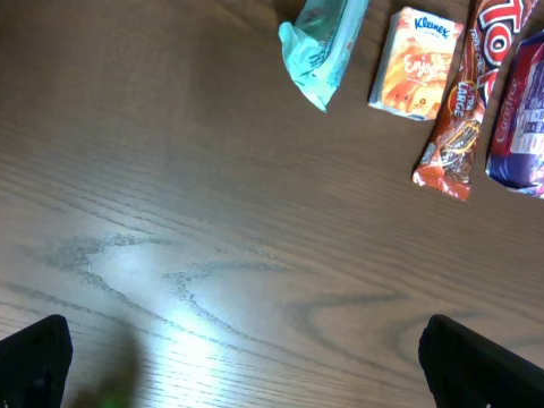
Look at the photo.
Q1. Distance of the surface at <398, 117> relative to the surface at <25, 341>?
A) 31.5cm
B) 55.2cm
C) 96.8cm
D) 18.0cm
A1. A) 31.5cm

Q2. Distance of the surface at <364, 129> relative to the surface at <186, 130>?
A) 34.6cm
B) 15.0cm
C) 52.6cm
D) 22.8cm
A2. B) 15.0cm

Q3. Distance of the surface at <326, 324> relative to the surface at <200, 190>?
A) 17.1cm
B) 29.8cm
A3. A) 17.1cm

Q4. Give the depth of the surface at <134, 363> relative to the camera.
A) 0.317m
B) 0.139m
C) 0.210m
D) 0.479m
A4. A) 0.317m

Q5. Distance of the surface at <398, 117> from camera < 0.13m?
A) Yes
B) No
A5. B) No

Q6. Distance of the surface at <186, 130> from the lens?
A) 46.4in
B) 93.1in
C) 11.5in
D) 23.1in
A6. C) 11.5in

